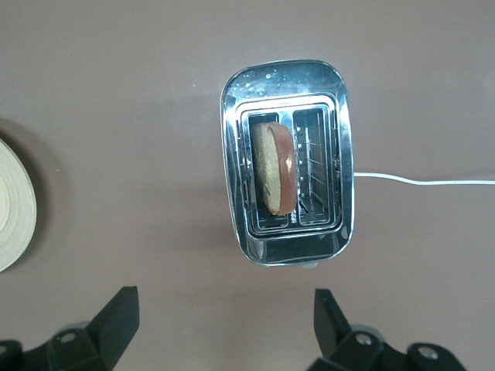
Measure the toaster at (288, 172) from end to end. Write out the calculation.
Actual size ≈ 24.7 cm
Edges: (280, 61), (296, 264)
Size in the image = √((296 - 280)² + (264 - 61)²) = 204 px
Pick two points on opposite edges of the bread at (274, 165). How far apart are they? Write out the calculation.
Actual size ≈ 10.1 cm
Edges: (270, 122), (280, 214)
Size in the image = √((280 - 270)² + (214 - 122)²) = 93 px
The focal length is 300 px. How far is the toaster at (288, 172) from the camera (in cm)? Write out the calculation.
Distance = focal length · actual size / size in the image = 300 · 24.7 / 204 = 36.3 cm
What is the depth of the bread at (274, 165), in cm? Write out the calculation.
Distance = focal length · actual size / size in the image = 300 · 10.1 / 93 = 32.6 cm
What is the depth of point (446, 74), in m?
0.520
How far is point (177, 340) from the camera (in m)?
0.592
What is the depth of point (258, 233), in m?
0.376
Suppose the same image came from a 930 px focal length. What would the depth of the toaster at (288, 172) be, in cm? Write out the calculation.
Distance = focal length · actual size / size in the image = 930 · 24.7 / 204 = 112.6 cm
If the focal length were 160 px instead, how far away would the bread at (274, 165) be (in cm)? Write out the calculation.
Distance = focal length · actual size / size in the image = 160 · 10.1 / 93 = 17.4 cm
